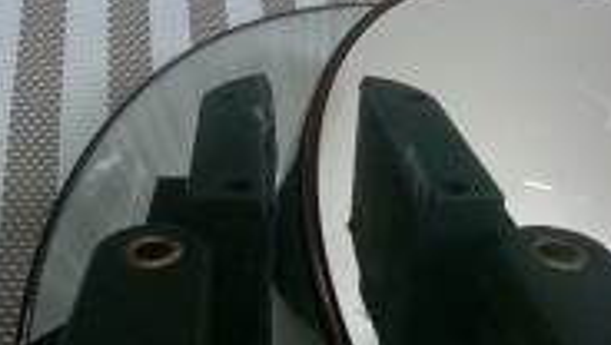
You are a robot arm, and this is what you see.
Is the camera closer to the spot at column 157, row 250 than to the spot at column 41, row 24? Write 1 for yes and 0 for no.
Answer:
1
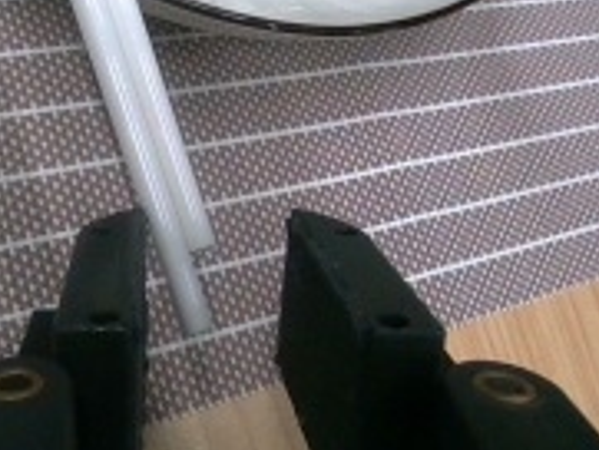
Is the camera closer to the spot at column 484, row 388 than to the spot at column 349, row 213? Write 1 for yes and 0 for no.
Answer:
1
